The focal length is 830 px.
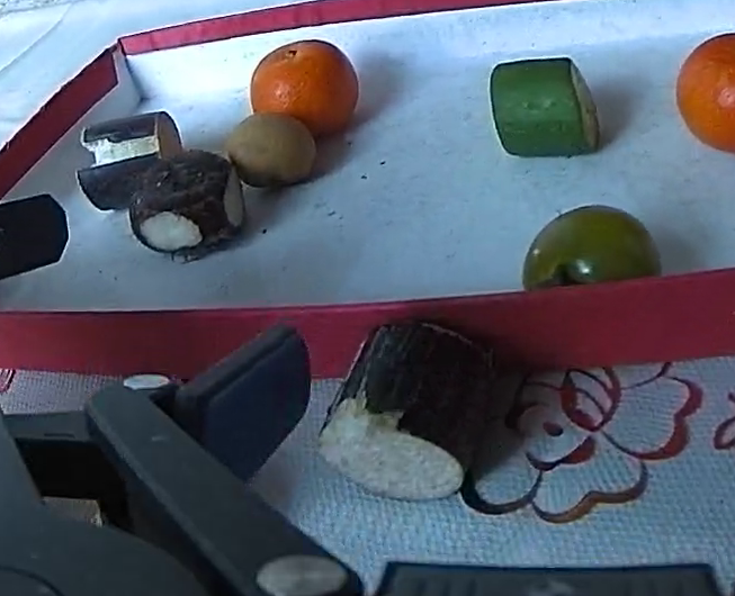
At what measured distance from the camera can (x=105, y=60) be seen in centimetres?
37.8

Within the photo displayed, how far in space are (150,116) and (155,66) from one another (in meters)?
0.090

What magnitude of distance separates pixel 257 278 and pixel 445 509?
0.111 meters

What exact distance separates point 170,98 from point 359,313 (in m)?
0.237

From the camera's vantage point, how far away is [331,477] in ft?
0.681

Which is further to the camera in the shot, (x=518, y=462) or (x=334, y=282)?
(x=334, y=282)

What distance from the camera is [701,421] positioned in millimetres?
186

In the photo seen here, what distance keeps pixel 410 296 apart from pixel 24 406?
13.0 cm

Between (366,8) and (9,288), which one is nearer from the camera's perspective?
(9,288)

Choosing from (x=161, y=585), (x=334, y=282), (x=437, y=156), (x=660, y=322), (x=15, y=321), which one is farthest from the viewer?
(x=437, y=156)

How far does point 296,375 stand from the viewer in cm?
12.6

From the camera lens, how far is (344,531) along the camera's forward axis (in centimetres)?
19.5

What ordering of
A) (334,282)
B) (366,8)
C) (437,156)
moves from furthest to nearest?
(366,8)
(437,156)
(334,282)

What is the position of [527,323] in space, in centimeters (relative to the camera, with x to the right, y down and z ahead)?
(3.7, 0.6, 19.4)

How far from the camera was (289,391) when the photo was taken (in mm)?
125

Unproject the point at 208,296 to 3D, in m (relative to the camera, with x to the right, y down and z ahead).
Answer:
(-0.052, 0.001, 0.272)

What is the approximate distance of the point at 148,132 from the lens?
30.5cm

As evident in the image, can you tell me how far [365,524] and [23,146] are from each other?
0.232 meters

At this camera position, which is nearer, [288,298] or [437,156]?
[288,298]

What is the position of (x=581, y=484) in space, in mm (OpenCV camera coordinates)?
(47, 44, 185)

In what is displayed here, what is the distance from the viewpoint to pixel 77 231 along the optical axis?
323 mm

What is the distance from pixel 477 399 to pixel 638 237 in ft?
0.182

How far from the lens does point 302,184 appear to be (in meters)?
0.306
